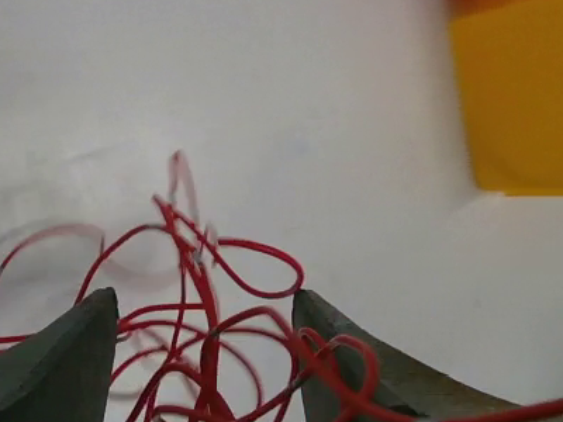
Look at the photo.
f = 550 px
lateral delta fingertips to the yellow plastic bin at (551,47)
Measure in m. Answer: 0.167 metres to the right.
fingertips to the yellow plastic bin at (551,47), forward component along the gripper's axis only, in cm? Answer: Approx. 15.8 centimetres.
